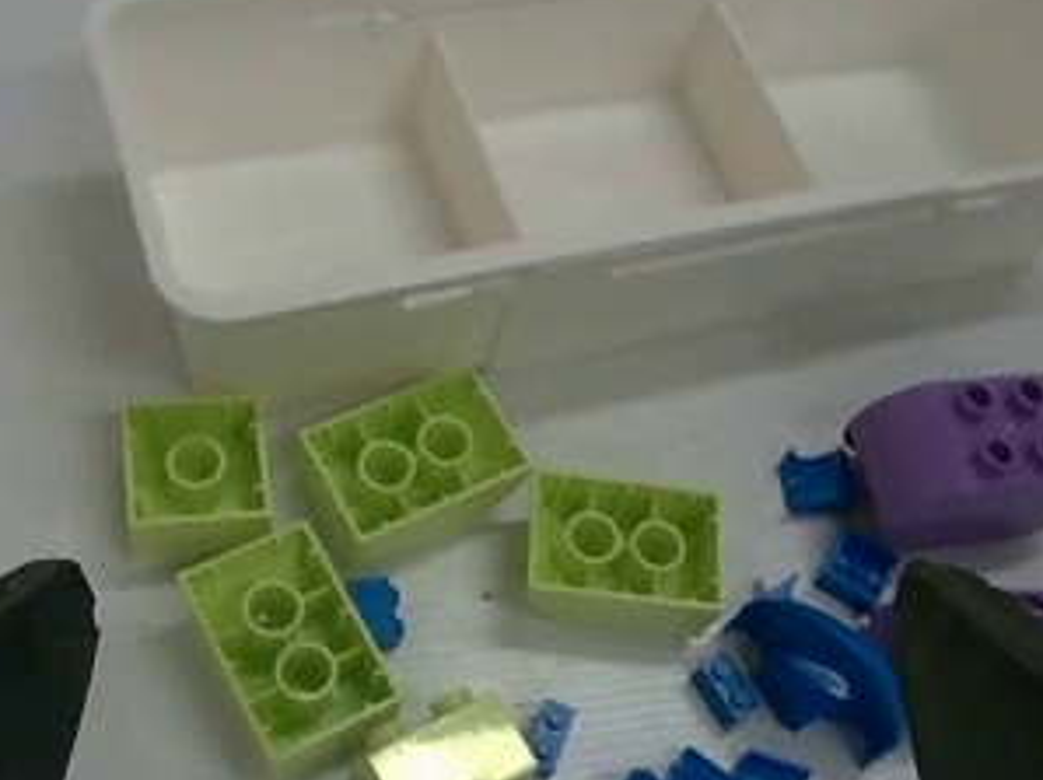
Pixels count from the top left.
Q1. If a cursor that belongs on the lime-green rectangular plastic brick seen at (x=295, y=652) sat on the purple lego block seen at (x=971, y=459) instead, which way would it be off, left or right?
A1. right

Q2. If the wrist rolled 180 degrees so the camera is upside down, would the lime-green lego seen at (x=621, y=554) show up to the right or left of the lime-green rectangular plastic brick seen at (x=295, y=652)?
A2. left

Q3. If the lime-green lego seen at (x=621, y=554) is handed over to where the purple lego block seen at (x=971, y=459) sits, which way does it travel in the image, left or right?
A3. right

